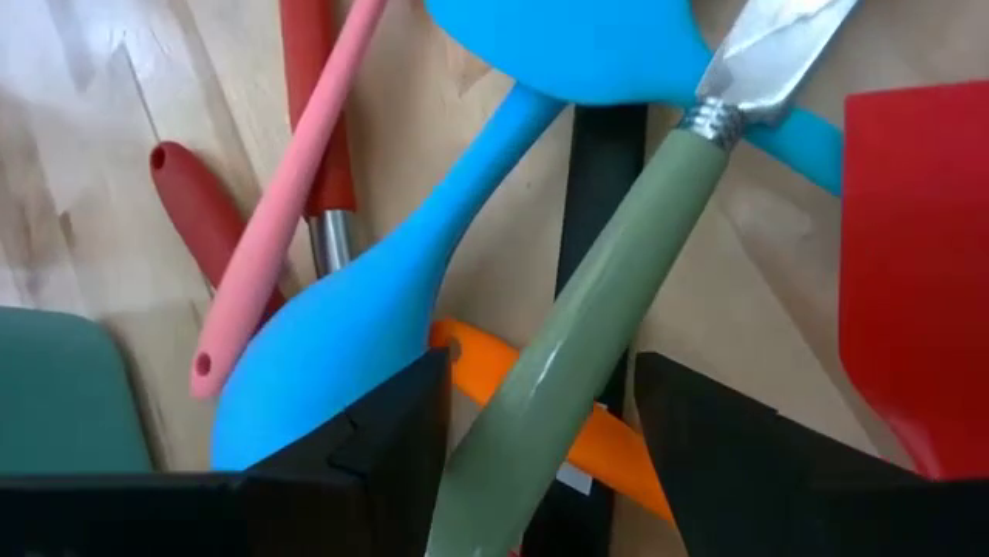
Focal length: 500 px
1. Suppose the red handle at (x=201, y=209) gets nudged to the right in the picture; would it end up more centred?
yes
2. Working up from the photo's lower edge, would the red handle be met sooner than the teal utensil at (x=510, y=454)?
no
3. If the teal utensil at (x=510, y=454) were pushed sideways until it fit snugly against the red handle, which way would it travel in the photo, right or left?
left
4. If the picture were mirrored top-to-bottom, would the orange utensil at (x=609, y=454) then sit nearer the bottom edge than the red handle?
no
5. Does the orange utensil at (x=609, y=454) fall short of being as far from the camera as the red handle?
yes
